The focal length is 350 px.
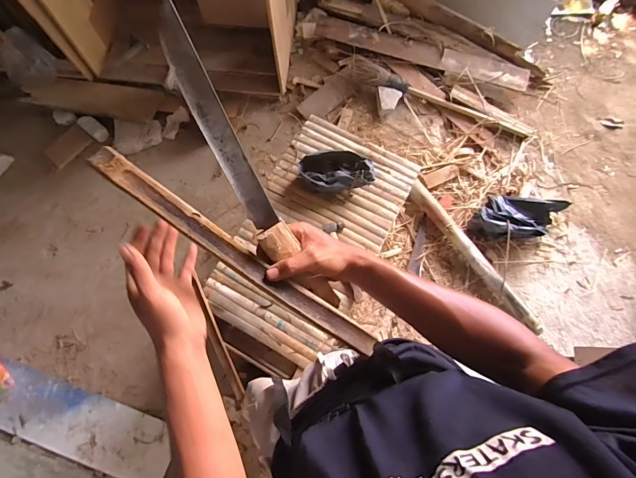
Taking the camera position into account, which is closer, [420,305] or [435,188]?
[420,305]

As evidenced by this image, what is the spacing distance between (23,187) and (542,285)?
2340 millimetres

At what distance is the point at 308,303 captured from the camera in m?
0.436

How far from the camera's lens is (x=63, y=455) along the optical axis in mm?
1294

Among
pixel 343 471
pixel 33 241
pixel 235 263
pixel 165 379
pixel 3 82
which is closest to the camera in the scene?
pixel 343 471

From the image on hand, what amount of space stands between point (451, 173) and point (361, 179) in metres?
0.725

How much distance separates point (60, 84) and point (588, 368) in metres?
2.093

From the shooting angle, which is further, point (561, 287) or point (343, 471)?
point (561, 287)

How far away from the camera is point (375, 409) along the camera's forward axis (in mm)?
397

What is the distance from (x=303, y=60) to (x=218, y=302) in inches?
53.39

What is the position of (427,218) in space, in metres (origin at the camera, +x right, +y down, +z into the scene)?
(0.477, -0.087, 1.534)

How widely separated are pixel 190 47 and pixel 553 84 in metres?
2.066

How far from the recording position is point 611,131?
168.5cm

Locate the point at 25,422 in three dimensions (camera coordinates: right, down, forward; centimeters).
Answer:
(-109.4, 68.4, 131.6)

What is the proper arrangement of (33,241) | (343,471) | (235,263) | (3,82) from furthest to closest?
(3,82) → (33,241) → (235,263) → (343,471)

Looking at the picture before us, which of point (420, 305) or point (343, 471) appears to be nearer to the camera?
point (343, 471)

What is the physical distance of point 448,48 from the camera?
5.552 ft

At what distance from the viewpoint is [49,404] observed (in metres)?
1.342

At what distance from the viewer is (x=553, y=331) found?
4.852ft

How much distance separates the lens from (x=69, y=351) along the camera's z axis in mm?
1380

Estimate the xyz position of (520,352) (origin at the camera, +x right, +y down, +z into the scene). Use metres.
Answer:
(0.222, 0.124, 0.386)

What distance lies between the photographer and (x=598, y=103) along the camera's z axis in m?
1.750

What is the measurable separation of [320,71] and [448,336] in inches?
64.39
